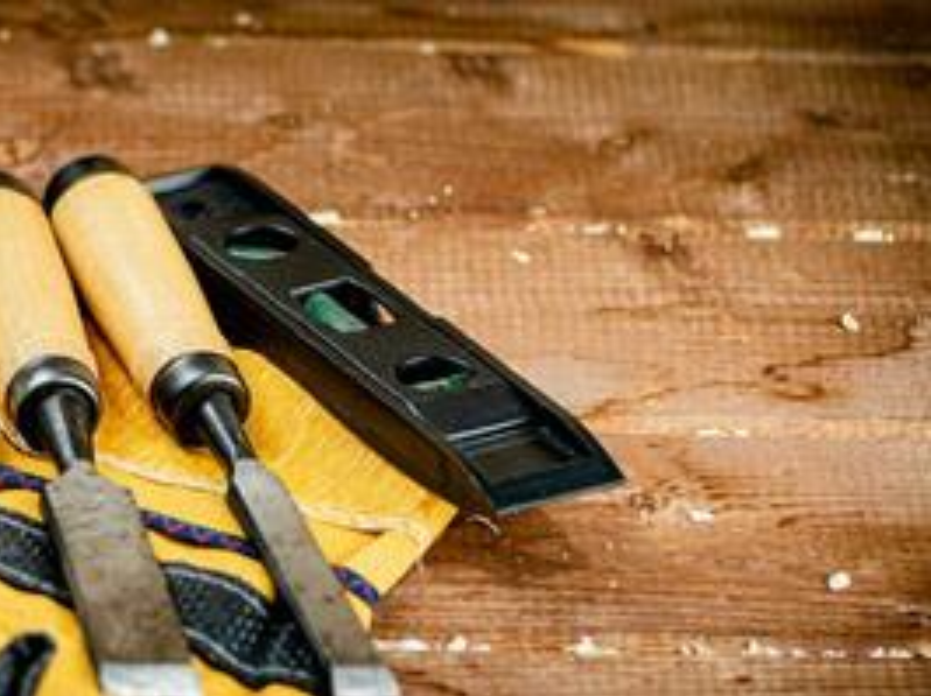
[request] how wide would u say the wooden chisel handle at column 141, row 288 is
No need to be exact. Spell it out.
[reply] three centimetres
[request] Checking: how far is the wooden chisel handle at column 141, row 288 from my camera right now? No need to be exact. Spell it out.
[reply] eighty-eight centimetres
